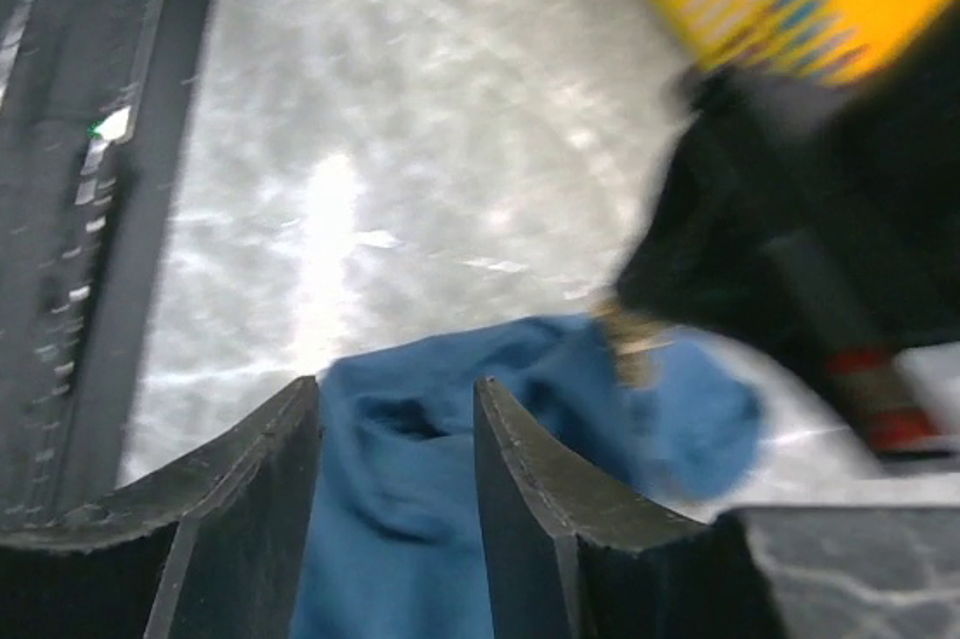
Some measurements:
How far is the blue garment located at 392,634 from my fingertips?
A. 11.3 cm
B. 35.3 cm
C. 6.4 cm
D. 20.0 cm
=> D.
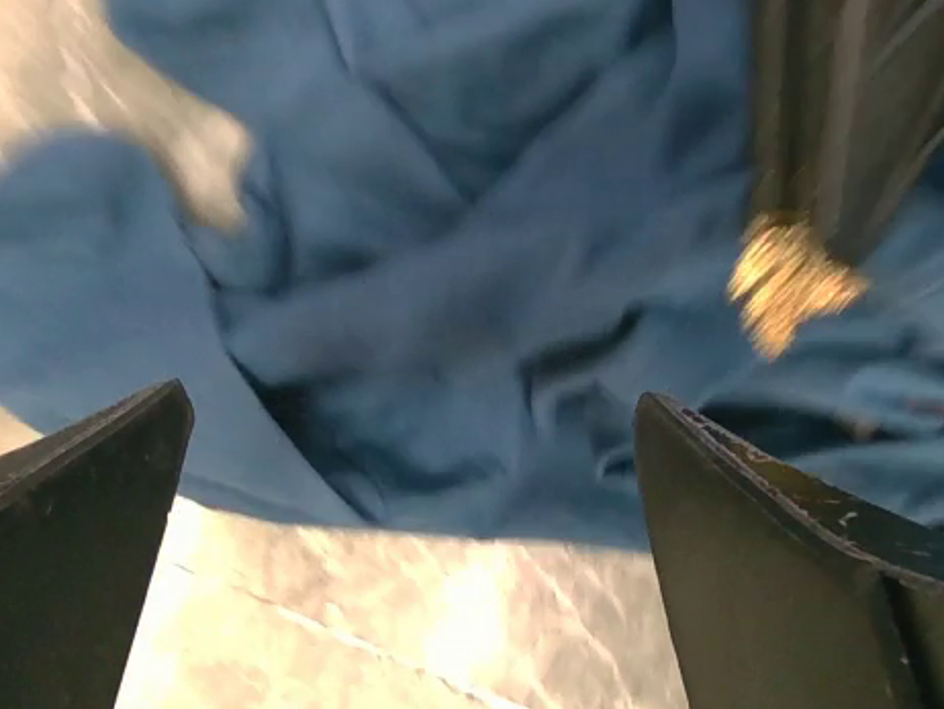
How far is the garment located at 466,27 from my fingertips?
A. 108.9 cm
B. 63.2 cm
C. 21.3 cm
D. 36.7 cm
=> C.
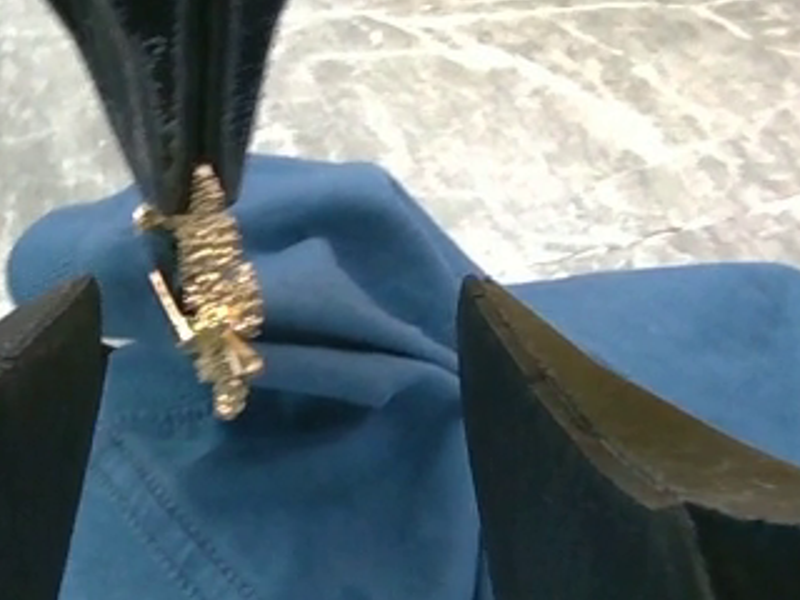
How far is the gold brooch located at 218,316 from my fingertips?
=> 1.2 cm
